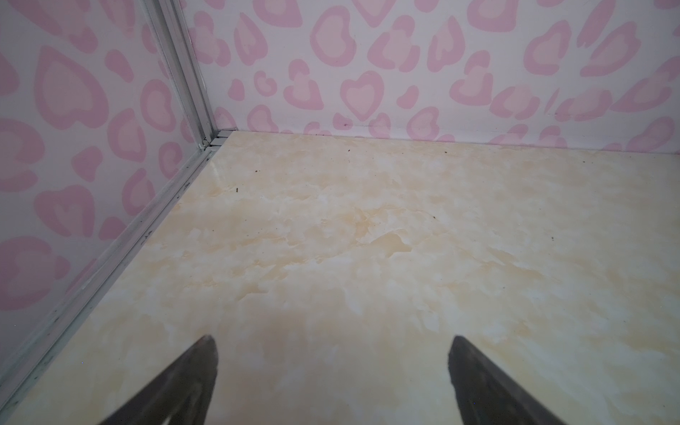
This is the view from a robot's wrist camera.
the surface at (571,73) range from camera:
38 cm.
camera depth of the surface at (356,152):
39 cm.
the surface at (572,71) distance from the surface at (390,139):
28 cm.
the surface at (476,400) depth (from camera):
8 cm.
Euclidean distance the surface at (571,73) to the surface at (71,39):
65 cm.
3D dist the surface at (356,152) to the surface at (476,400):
34 cm.
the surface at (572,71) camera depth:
38 cm.
